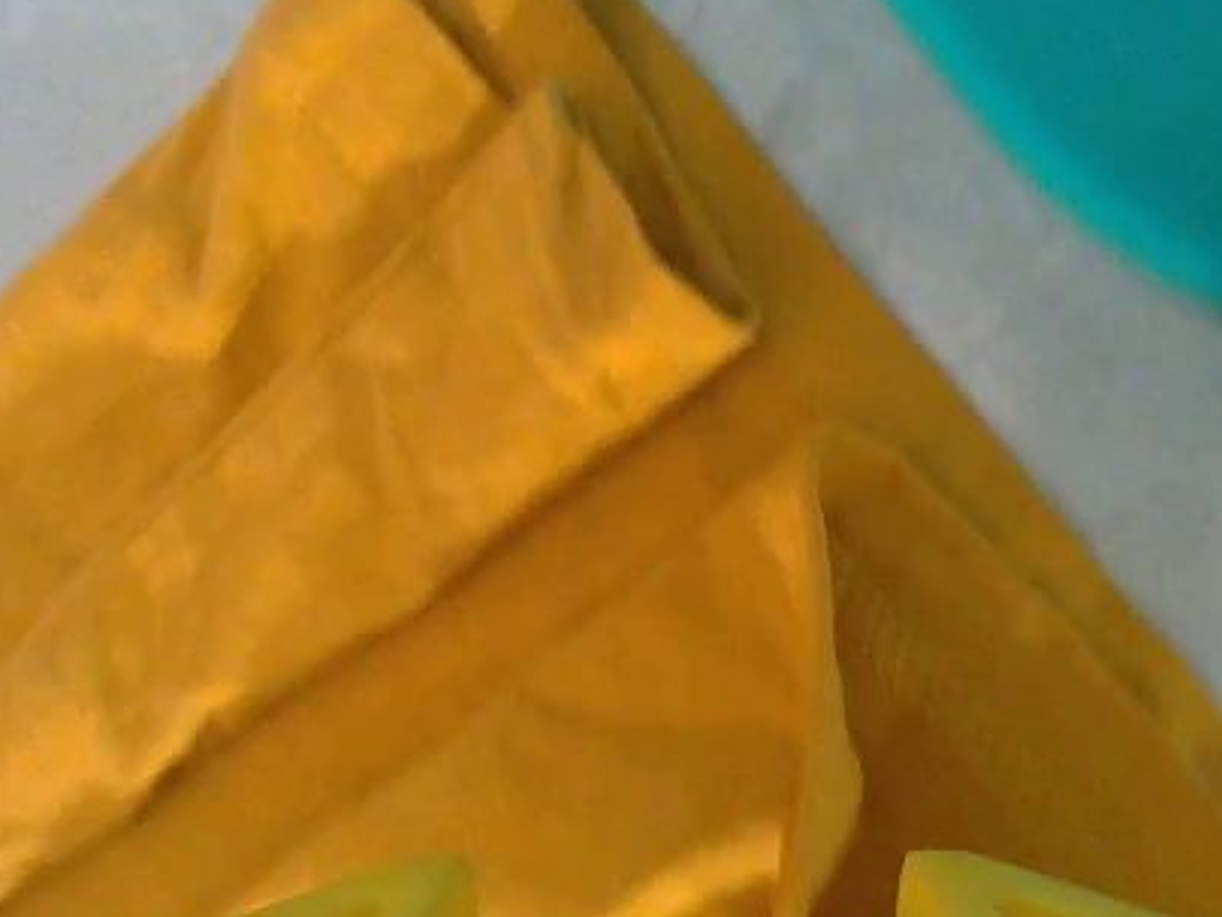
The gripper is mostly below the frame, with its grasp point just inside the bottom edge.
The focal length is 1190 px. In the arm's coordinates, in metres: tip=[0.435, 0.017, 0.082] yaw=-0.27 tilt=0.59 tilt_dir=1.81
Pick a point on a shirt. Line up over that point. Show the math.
Shirt: at (318, 526)
Spot straight below the gripper: (815, 779)
Gap right in the image ≈ -0.077 m
Gap up in the image ≈ 0.031 m
Image right, in the arm's axes = (cos(yaw), sin(yaw)) = (cos(-0.27), sin(-0.27)) = (0.964, -0.267)
Image up, in the arm's axes = (-sin(yaw), cos(yaw)) = (0.267, 0.964)
Move = gap right × image right + gap up × image up = -0.077 × (0.964, -0.267) + 0.031 × (0.267, 0.964) = (-0.066, 0.050) m
Goal = tip + move = (0.435, 0.017) + (-0.066, 0.050) = (0.369, 0.067) m
Distance to move = √((-0.066)² + 0.050²) = 0.083 m
Lined up already (within 0.02 m)? 0.083 ≥ 0.02, so no
